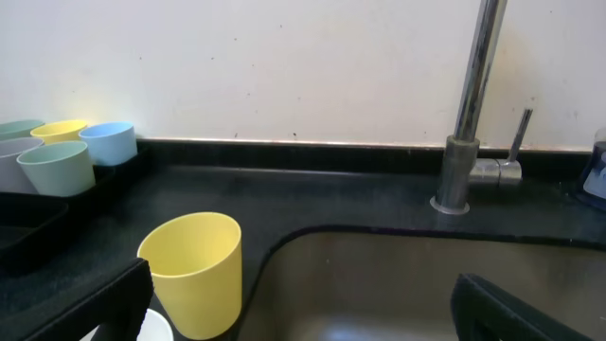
lateral correction for the faucet at <471, 104> ... Right: 0.191 meters
the faucet at <471, 104> approach depth from the gripper tips ... 0.284 meters
